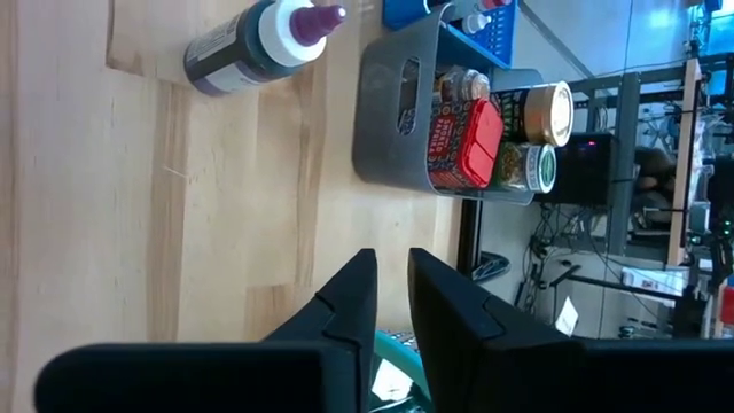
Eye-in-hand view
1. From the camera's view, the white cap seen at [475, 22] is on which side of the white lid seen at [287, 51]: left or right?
right
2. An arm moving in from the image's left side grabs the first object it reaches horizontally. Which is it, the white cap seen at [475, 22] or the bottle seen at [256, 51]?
the bottle
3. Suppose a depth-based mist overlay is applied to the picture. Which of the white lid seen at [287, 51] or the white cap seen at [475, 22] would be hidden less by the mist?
the white lid
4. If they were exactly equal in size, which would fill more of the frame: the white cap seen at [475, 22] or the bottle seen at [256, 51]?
the bottle
